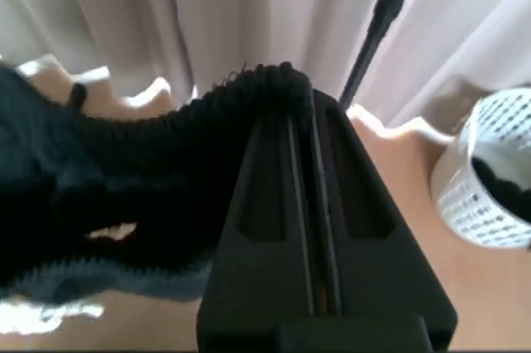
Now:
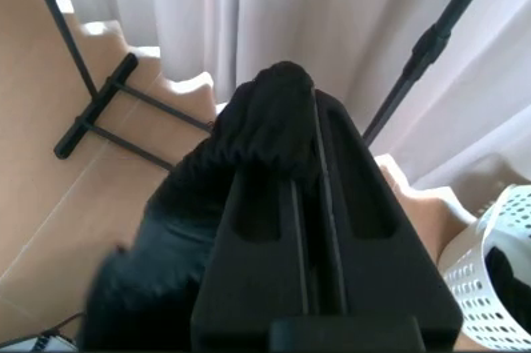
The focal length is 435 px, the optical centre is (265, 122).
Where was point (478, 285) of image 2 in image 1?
[474, 198]
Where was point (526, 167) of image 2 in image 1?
[485, 79]
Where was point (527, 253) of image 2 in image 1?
[503, 153]
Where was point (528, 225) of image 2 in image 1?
[498, 129]
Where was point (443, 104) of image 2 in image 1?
[397, 44]
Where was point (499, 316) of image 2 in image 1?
[499, 218]
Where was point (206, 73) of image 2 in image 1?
[160, 79]
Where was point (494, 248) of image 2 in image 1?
[474, 159]
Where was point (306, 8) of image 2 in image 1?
out of view
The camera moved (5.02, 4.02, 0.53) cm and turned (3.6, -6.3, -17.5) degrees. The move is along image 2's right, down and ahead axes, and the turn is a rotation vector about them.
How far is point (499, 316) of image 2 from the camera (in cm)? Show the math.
In image 1: (499, 218)
Lens distortion: small
Without the rotation = (499, 218) rotated by (-3.6, 6.3, 17.5) degrees = (521, 334)
Disparity in x = 521 − 499 = 22 px
Pixels from centre = 521 − 265 = 256 px
Depth = (focal length × move right − pixels from centre × move ahead) ÷ disparity = (435 × 5.02 − 256 × 0.53) ÷ 22 = (2183.7 − 135.68) ÷ 22 = 2048.02 ÷ 22 = 93.1 cm
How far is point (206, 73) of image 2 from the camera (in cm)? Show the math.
In image 1: (160, 79)
Lens distortion: small
Without the rotation = (160, 79) rotated by (-3.6, 6.3, 17.5) degrees = (222, 85)
Disparity in x = 222 − 206 = 16 px
Pixels from centre = 222 − 265 = -43 px
Depth = (focal length × move right − pixels from centre × move ahead) ÷ disparity = (435 × 5.02 − (-43) × 0.53) ÷ 16 = (2183.7 − (-22.79)) ÷ 16 = 2206.49 ÷ 16 = 137.9 cm
